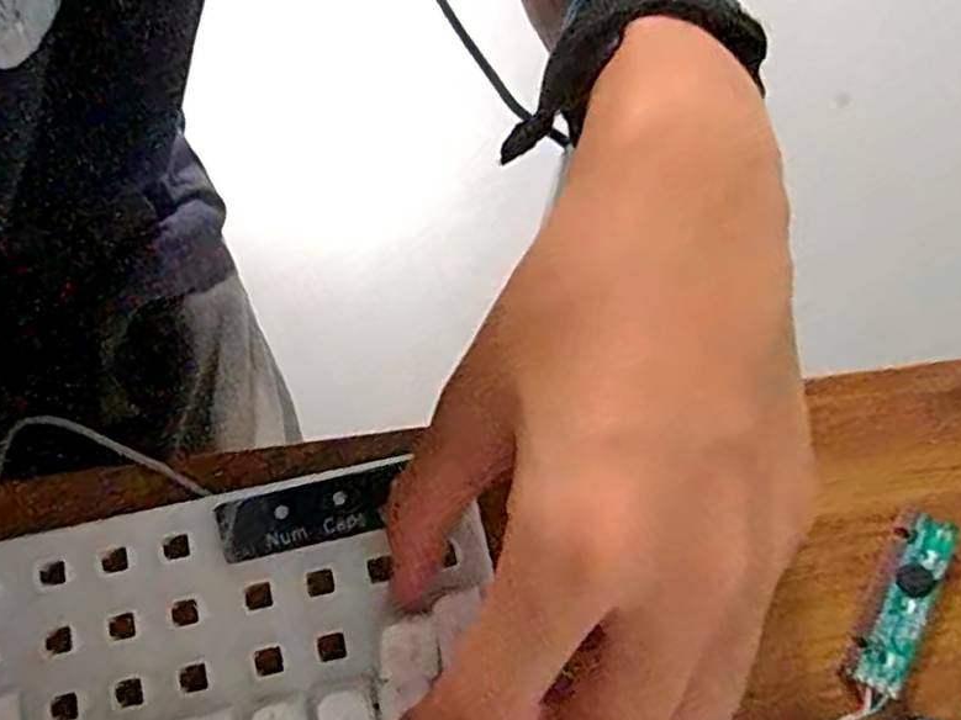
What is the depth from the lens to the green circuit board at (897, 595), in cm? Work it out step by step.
Opposite edges: (937, 519), (872, 698)
True size parallel to the image plane ≈ 5.9 cm
Size in the image = √((937 - 872)² + (698 - 519)²) = 190 px
Focal length ≈ 770 px
Distance from the camera = focal length × true size / size in the image = 770 × 5.9 / 190 = 23.9 cm
